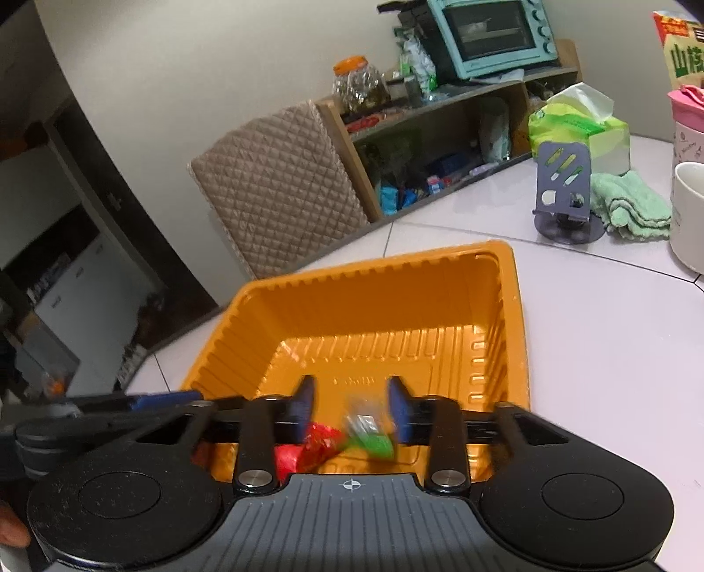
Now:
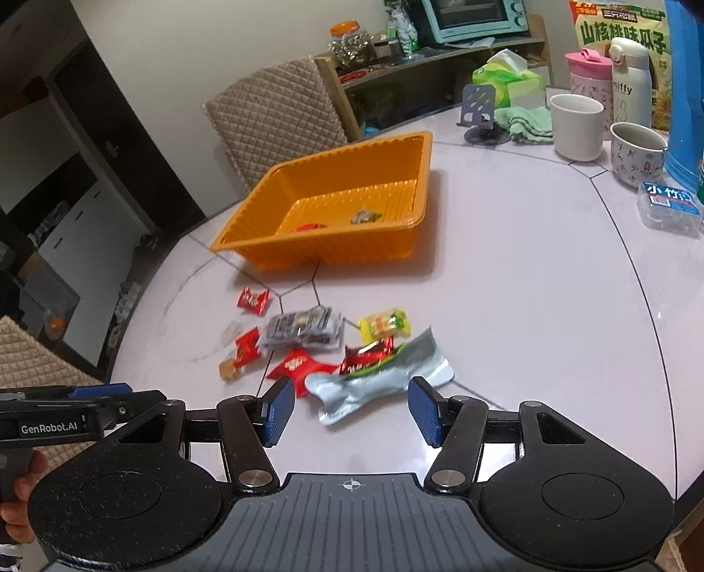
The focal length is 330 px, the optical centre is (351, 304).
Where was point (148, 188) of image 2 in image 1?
[153, 244]
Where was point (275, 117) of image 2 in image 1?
[272, 178]
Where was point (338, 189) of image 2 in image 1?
[346, 331]
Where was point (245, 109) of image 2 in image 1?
[236, 169]
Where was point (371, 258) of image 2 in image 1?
hidden
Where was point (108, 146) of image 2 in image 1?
[111, 198]
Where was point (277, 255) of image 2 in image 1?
hidden
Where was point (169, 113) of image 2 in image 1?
[156, 172]
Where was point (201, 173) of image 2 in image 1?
[196, 241]
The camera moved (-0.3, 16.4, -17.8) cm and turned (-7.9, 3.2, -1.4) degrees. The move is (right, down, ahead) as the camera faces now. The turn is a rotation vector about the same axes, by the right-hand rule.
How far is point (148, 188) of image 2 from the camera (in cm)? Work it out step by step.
Match in image 1: (153, 244)
Lens distortion: too large to triangulate
Depth: about 257.5 cm
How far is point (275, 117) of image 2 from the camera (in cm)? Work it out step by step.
Match in image 1: (272, 178)
Lens distortion: too large to triangulate
Depth: about 103.4 cm
